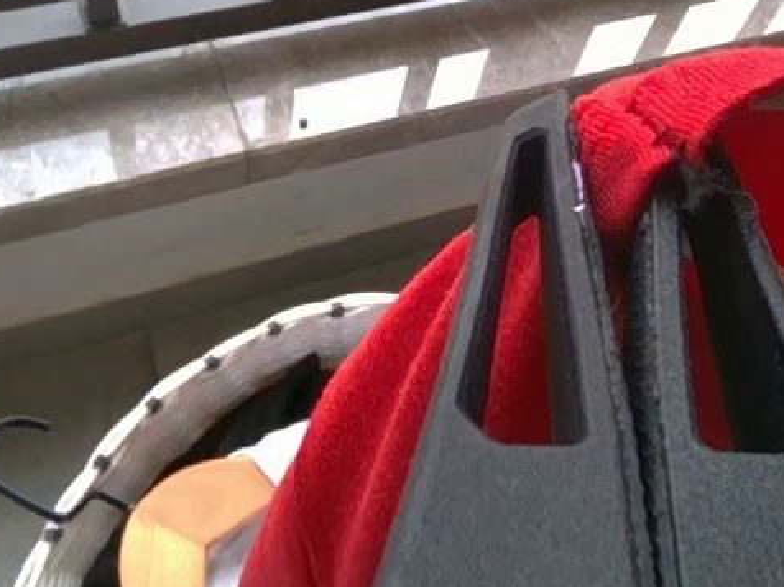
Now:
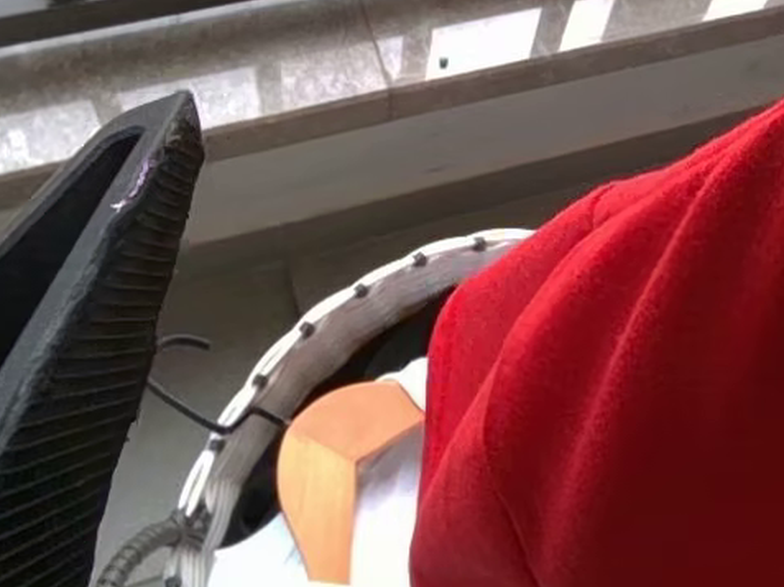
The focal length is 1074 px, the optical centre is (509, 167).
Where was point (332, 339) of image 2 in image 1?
[183, 415]
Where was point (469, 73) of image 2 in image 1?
[331, 133]
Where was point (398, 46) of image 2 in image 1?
[257, 107]
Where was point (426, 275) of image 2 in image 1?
[283, 343]
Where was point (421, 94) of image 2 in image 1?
[281, 156]
